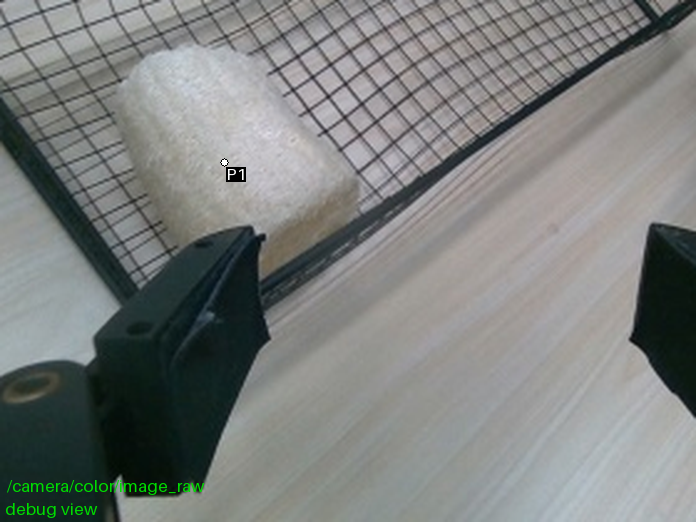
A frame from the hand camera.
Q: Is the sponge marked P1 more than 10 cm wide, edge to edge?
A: no
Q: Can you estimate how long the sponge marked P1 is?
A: I'd say 8.4 cm.
